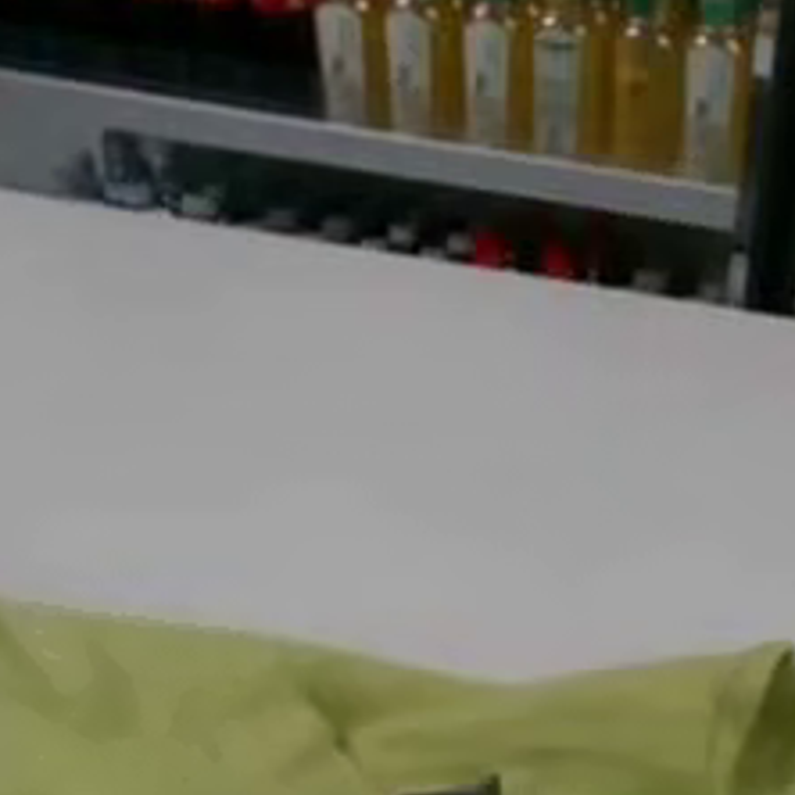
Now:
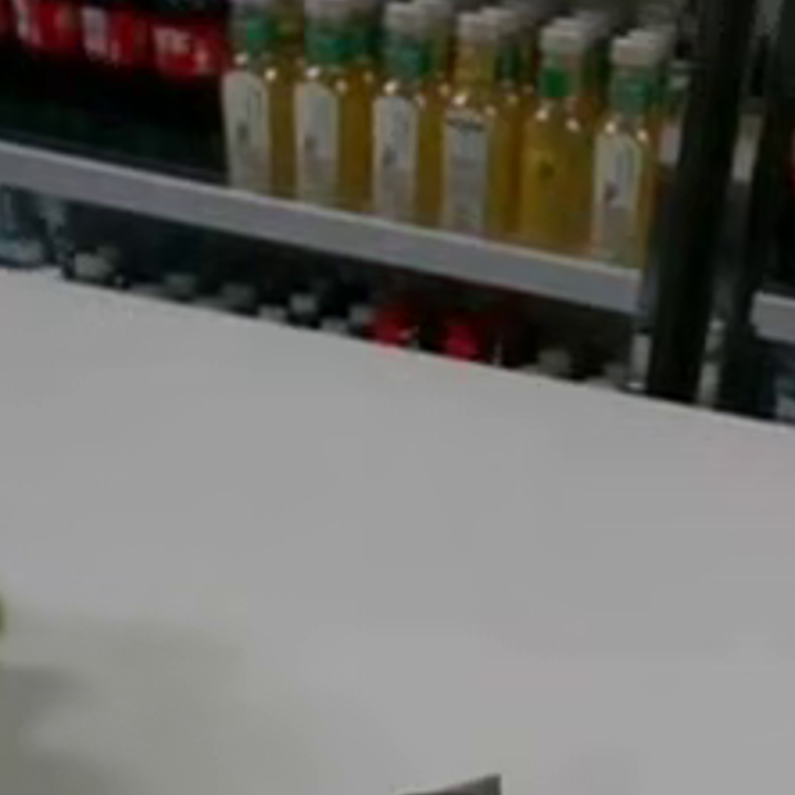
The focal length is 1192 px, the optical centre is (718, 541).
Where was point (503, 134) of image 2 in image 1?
[593, 53]
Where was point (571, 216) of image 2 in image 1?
[663, 134]
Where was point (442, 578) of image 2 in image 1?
[569, 494]
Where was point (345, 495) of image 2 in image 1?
[470, 418]
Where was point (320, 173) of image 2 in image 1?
[414, 103]
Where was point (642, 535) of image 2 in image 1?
[759, 448]
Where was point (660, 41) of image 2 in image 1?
out of view
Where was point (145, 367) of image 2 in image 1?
[270, 300]
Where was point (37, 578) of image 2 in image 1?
[194, 503]
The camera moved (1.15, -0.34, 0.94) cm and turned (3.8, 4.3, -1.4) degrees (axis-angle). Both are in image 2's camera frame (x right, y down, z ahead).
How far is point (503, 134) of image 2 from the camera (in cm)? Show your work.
Match in image 1: (593, 53)
Lens distortion: small
With the camera's turn undone = (593, 53) rotated by (-3.8, -4.3, 1.4) degrees = (517, 135)
Shift in x = 517 - 503 = 14 px
Pixels from centre = 517 - 718 = -201 px
Depth = (focal length * move right - pixels from centre * move ahead) / shift = (1192 * 1.15 - (-201) * 0.94) / 14 = (1370.8 - (-188.94)) / 14 = 1559.74 / 14 = 111.4 cm
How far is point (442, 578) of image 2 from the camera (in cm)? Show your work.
Match in image 1: (569, 494)
Lens distortion: small
With the camera's turn undone = (569, 494) rotated by (-3.8, -4.3, 1.4) degrees = (477, 568)
Shift in x = 477 - 442 = 35 px
Pixels from centre = 477 - 718 = -241 px
Depth = (focal length * move right - pixels from centre * move ahead) / shift = (1192 * 1.15 - (-241) * 0.94) / 35 = (1370.8 - (-226.54)) / 35 = 1597.34 / 35 = 45.6 cm
